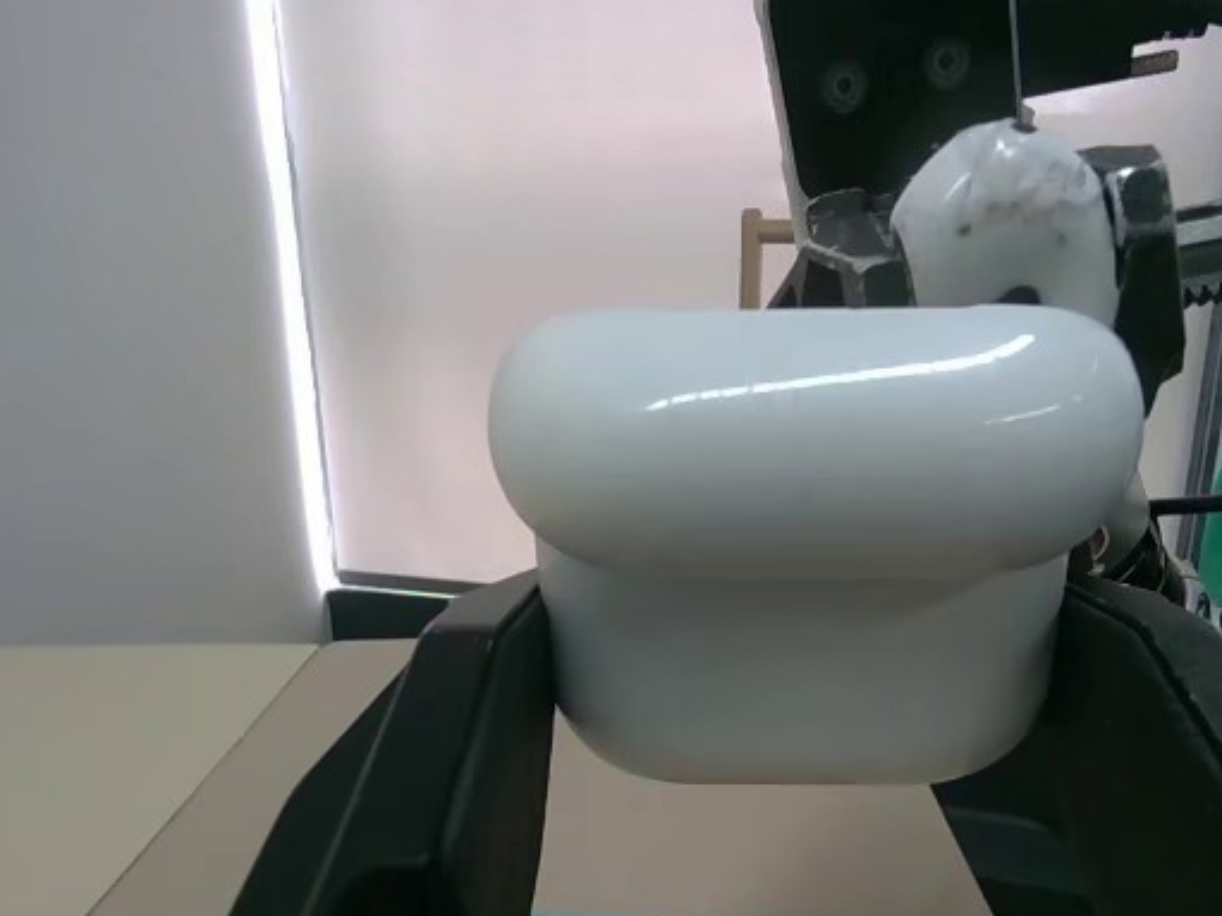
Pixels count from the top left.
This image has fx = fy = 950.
the glossy white rounded plastic case @ (807, 520)_width: 0.047m
lens-to-glossy white rounded plastic case @ (807, 520) distance: 0.073m
